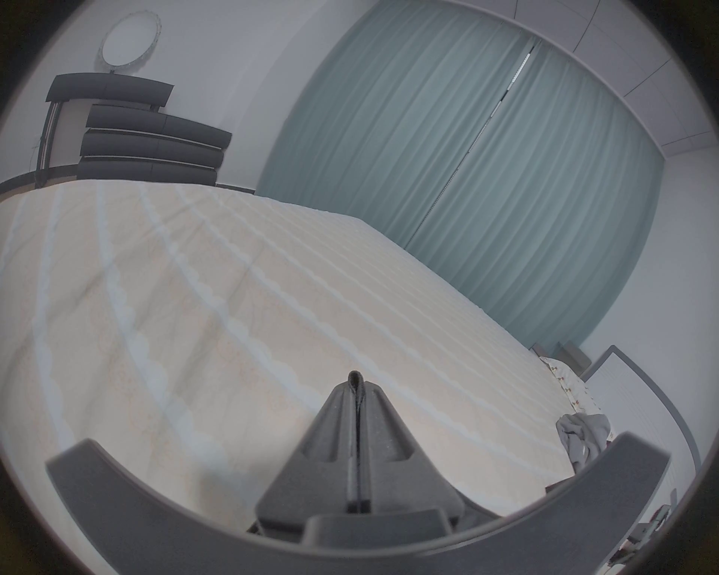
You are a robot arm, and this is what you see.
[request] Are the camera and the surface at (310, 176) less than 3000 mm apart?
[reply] Yep
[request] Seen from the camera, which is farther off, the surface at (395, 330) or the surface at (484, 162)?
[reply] The surface at (484, 162)
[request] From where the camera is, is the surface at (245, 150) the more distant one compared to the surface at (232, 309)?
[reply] Yep
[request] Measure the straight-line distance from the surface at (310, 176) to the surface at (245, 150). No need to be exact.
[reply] About 704 mm
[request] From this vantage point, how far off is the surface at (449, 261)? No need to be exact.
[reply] About 1289 mm
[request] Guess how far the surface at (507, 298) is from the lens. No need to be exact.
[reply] About 1180 mm
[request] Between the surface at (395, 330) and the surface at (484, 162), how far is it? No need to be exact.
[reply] About 1413 mm
